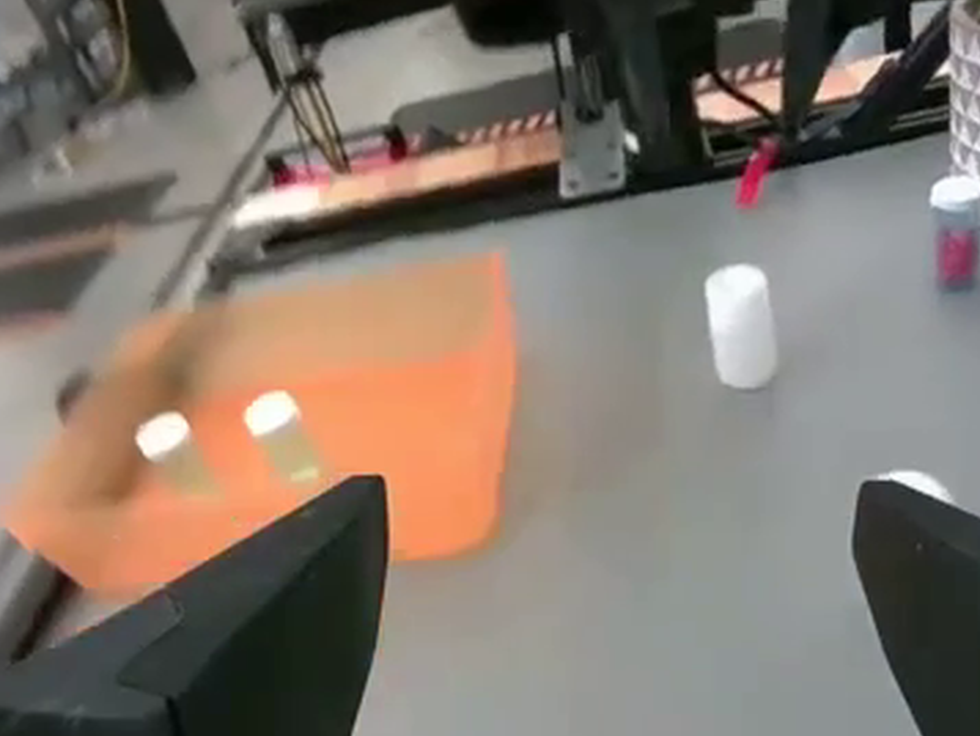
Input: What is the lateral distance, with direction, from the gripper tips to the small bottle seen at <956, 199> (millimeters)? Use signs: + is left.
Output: -205
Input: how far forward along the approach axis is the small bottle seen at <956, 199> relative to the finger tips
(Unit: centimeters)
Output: 37.1
